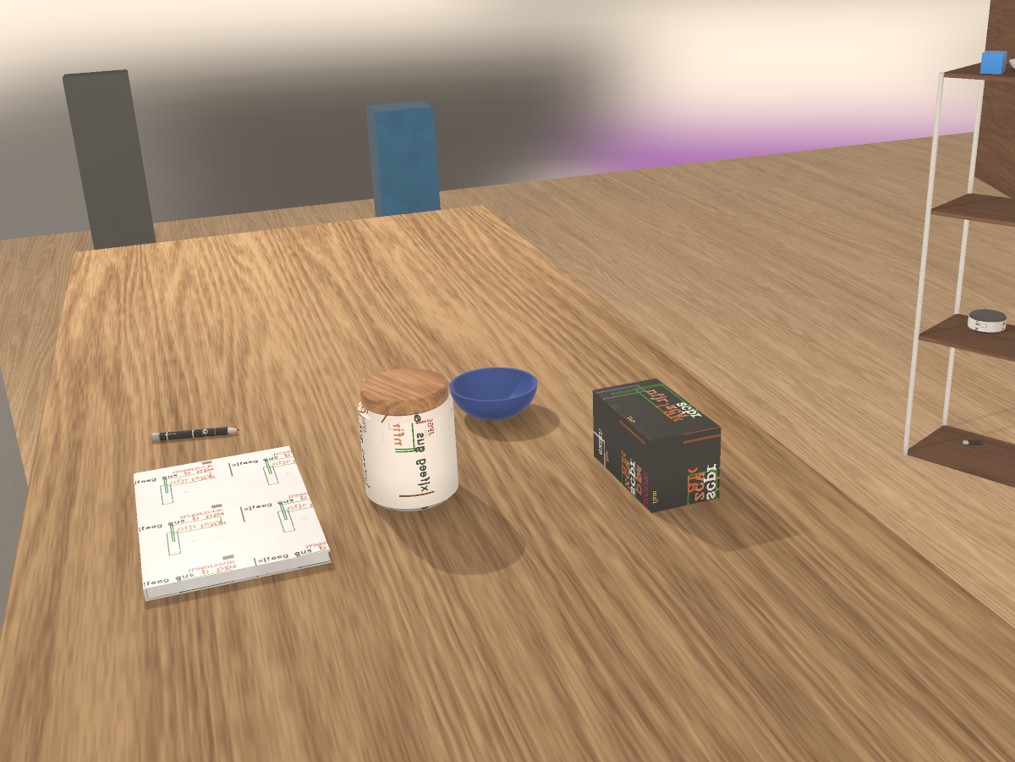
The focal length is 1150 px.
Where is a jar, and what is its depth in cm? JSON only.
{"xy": [408, 439], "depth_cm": 103.0}
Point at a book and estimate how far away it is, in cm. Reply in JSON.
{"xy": [225, 522], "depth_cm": 103.4}
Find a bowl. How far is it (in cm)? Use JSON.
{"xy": [493, 389], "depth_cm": 129.3}
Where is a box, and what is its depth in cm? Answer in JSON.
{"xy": [656, 444], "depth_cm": 101.6}
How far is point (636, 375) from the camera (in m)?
1.35
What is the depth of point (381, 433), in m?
1.03
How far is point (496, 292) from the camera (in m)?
1.66
